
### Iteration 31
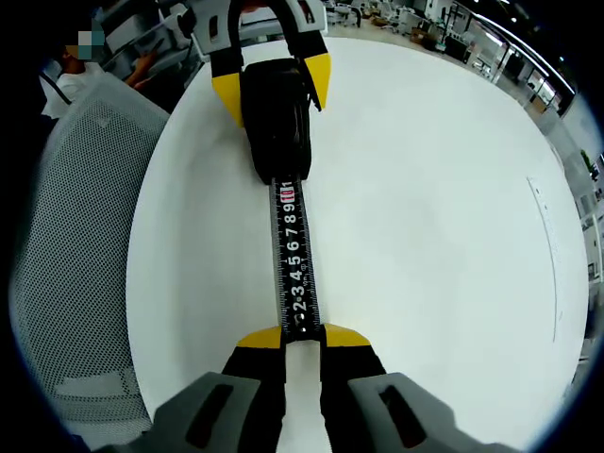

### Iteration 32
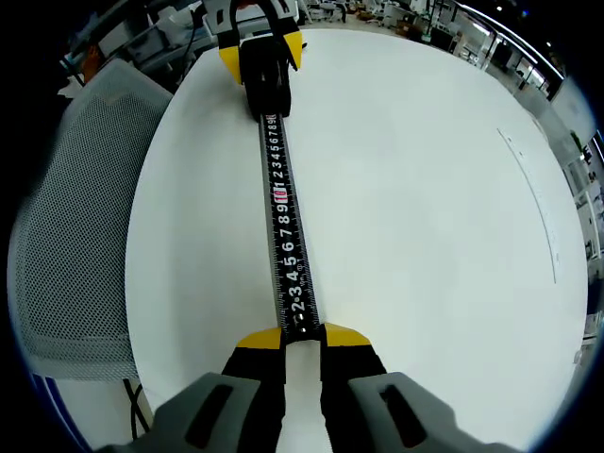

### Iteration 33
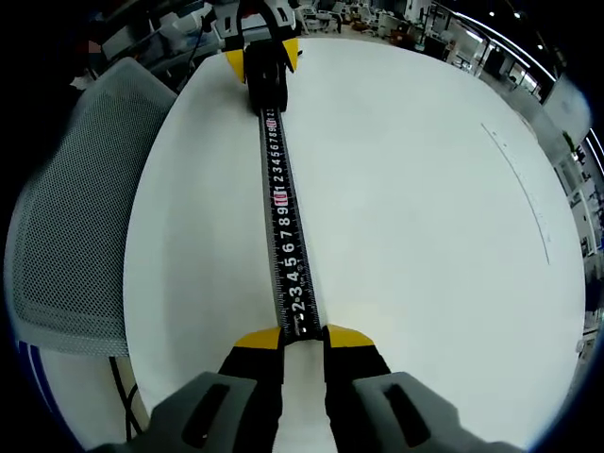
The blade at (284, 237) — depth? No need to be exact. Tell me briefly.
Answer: It's 0.14 m away.
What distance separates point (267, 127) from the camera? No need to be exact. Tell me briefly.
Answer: It's about 0.18 m away.
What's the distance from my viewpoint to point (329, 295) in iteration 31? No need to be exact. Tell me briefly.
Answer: Its depth is about 0.13 m.
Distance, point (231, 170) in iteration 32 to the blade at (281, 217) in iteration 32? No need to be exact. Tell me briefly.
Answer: I'd say 0.07 m.
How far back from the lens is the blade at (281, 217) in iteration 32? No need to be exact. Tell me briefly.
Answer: Its depth is about 0.14 m.
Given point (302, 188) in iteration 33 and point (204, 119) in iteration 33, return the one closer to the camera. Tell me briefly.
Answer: Point (302, 188) in iteration 33, I think.
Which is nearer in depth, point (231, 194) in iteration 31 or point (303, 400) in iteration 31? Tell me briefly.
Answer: Point (303, 400) in iteration 31 is the nearer one.
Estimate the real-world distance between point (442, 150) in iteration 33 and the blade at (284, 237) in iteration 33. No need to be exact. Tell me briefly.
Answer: The distance is about 0.22 m.
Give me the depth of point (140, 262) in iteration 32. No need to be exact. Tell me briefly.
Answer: The camera is 0.14 m from point (140, 262) in iteration 32.
